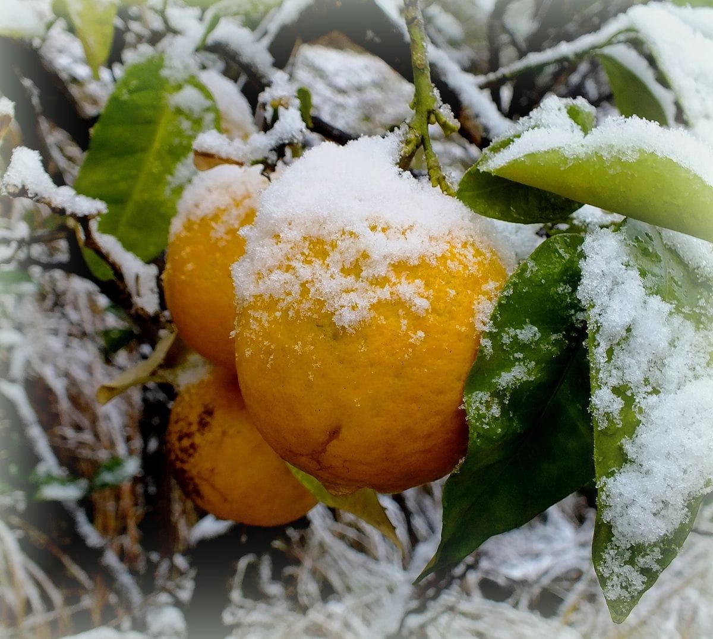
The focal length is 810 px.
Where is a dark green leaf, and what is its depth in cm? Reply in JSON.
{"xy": [523, 407], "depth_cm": 20.9}
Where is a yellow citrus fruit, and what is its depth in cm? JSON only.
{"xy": [360, 322], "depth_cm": 20.1}
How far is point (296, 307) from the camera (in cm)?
20.6
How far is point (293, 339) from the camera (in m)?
0.205
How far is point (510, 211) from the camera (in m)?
0.213
